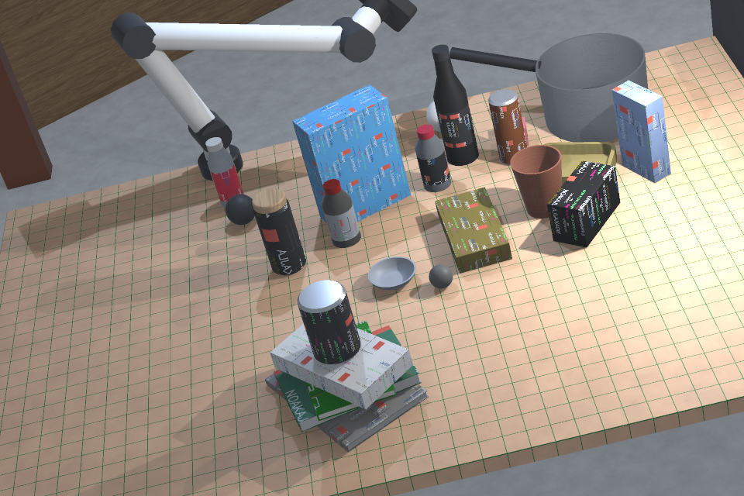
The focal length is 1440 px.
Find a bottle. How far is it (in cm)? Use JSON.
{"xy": [339, 215], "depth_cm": 248.9}
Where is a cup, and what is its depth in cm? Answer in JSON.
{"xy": [538, 177], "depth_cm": 240.8}
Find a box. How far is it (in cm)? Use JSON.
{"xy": [347, 376], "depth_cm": 213.3}
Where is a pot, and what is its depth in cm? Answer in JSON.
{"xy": [577, 73], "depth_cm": 275.1}
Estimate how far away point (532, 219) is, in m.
2.477
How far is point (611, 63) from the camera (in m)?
2.729
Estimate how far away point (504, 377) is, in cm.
217.3
